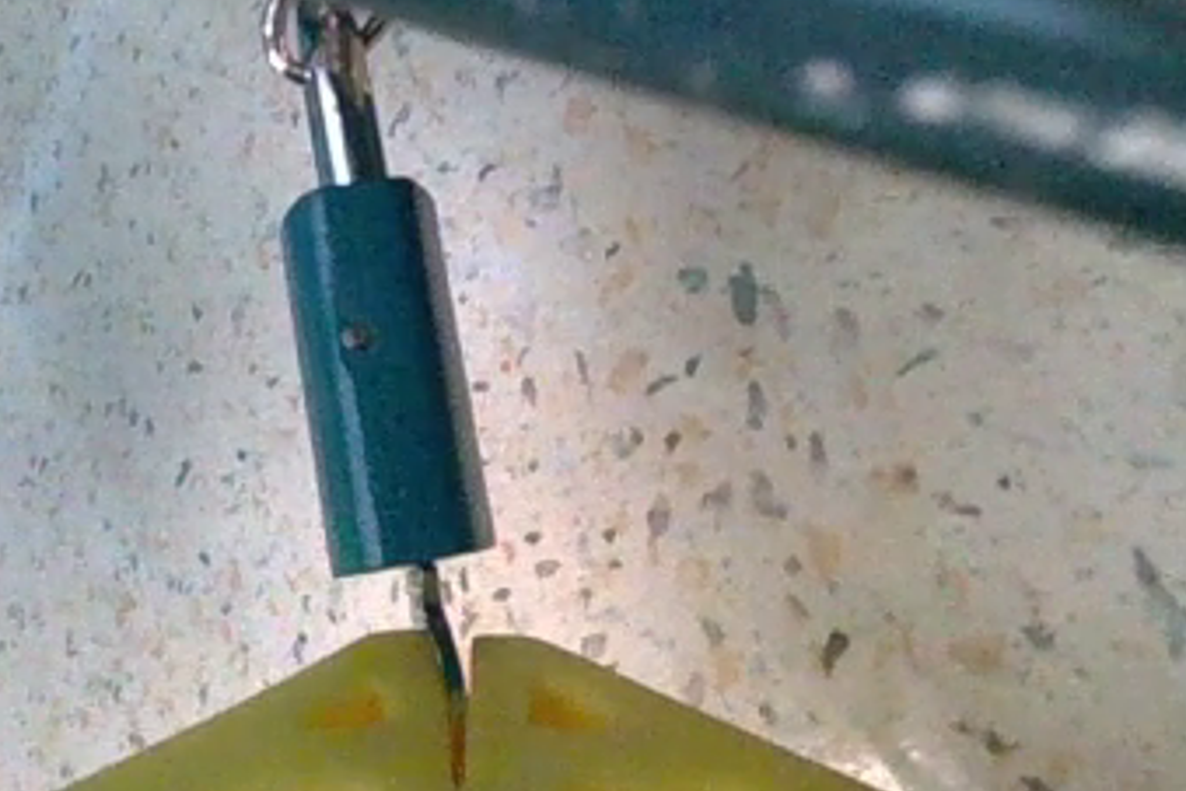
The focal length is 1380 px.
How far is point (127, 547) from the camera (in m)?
0.197
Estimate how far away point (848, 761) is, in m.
0.104
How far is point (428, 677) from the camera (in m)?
0.084
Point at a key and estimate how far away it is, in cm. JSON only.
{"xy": [432, 635], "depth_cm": 9.0}
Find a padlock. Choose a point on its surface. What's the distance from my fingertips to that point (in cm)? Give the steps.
Where the fingertips would meet: pixel (462, 712), depth ≈ 9.3 cm
Padlock: pixel (386, 383), depth ≈ 8.9 cm
Ahead = object depth − fingertip depth = 8.9 − 9.3 = -0.4 cm
Right of the fingertips ≈ -0.5 cm
Down from the fingertips ≈ -2.3 cm
Distance = √(ahead² + right² + down²) = √((-0.4)² + (-0.5)² + (-2.3)²) = 2.4 cm
